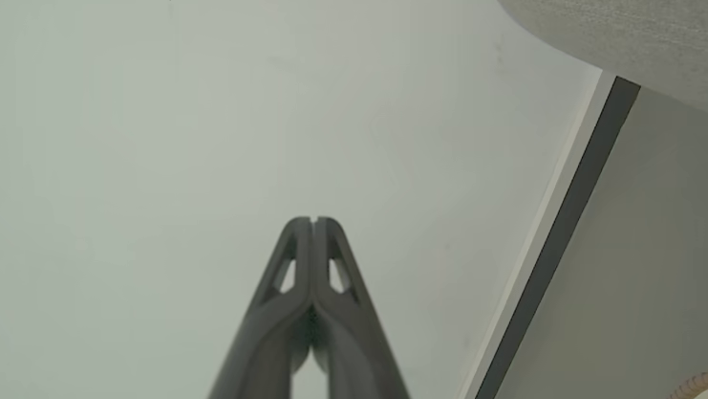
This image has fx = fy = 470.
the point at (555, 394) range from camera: 30 inches
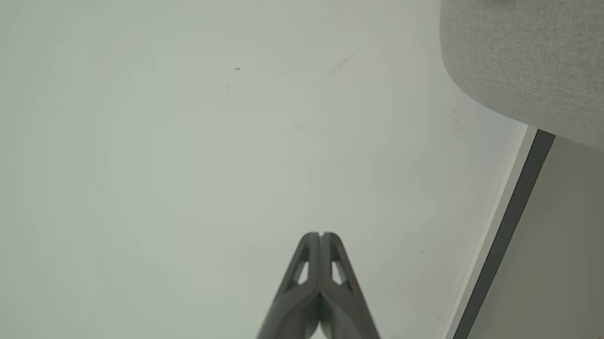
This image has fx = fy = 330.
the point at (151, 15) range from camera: 21 inches
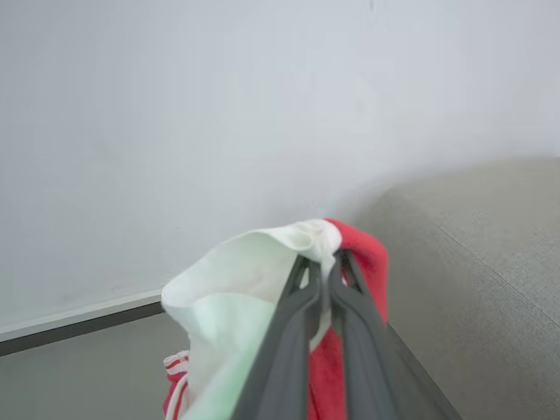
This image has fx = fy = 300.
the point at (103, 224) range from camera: 21 inches
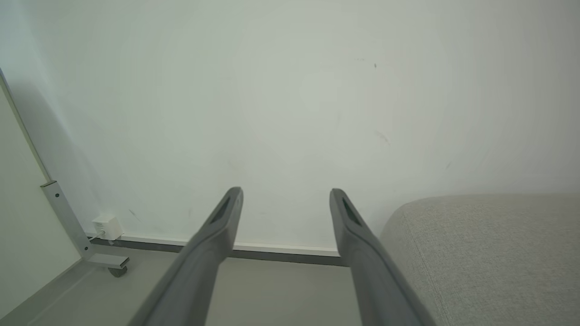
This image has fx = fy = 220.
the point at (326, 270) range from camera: 29 inches
